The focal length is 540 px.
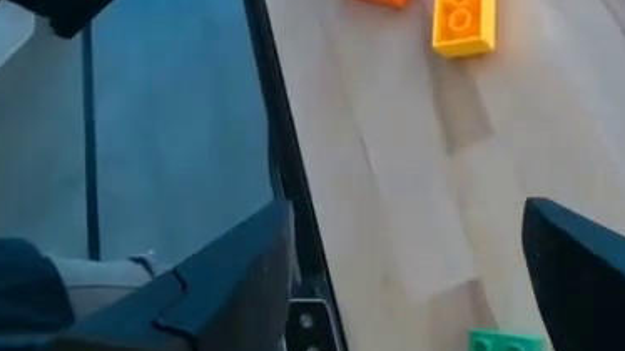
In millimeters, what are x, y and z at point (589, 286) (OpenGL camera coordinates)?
(41, -16, -78)

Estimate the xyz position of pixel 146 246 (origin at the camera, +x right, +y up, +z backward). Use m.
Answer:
(-0.518, -0.219, -1.793)

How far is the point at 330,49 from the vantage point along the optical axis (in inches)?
15.70

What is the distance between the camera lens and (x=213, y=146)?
1.694m

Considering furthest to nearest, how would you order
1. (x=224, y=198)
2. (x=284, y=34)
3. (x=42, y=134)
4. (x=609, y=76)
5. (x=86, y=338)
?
(x=42, y=134), (x=224, y=198), (x=284, y=34), (x=609, y=76), (x=86, y=338)

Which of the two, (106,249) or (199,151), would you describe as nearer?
(199,151)

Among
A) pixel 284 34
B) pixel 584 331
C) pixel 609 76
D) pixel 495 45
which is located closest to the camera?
pixel 584 331

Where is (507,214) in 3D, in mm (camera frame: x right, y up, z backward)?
(106, -21, -289)

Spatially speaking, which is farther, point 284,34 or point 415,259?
point 284,34

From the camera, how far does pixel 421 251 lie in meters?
0.316

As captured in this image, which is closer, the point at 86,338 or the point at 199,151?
the point at 86,338

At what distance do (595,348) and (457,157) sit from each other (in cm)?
24.4

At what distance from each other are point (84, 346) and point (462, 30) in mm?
299

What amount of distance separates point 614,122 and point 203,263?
25.3cm

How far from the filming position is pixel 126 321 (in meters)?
0.065

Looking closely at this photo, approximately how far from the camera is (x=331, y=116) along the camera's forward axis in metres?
0.383

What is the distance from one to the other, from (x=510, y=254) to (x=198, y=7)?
6.020 feet

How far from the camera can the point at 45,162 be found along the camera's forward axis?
7.687 ft

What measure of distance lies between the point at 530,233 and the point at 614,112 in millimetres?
205

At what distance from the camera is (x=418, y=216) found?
1.060 ft

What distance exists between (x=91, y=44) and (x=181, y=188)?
101.0cm

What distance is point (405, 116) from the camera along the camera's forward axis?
344mm

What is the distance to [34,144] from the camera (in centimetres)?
245.1
